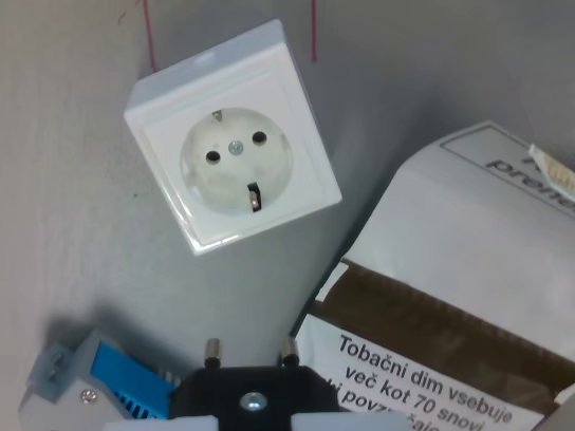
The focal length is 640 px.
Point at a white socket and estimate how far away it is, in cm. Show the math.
Position in the image: (221, 122)
Edge pixels: (197, 56), (264, 229)
Span in the image = sqrt((264 - 197)^2 + (229 - 56)^2) = 186 px
Actual span ≈ 7.0 cm
Depth = focal length * actual span / span in the image = 640 * 7.0 / 186 = 24.1 cm
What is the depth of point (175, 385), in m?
0.334
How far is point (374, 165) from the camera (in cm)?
28.1
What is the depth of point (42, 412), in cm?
29.0
